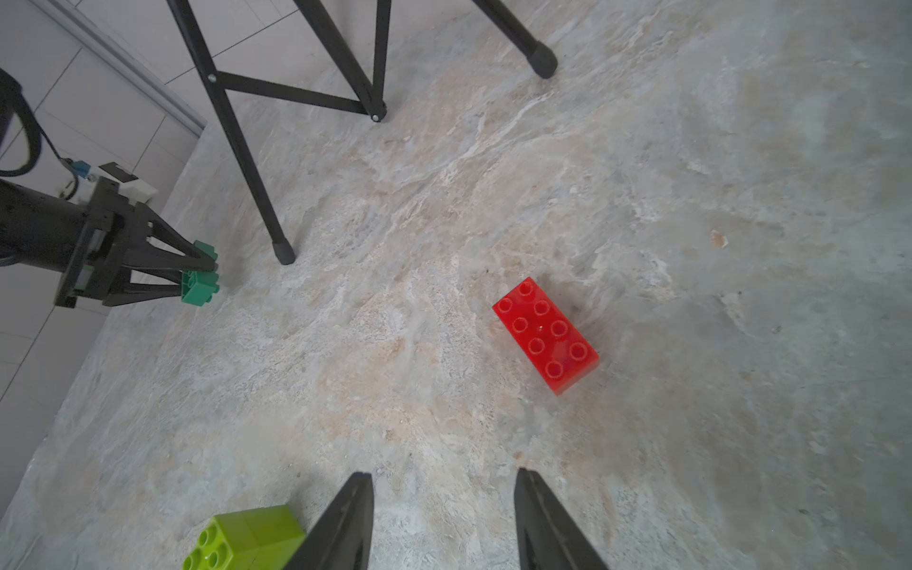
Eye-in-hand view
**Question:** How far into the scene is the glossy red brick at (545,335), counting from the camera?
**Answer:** approx. 19.2 centimeters

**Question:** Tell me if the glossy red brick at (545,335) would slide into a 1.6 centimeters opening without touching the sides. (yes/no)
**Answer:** no

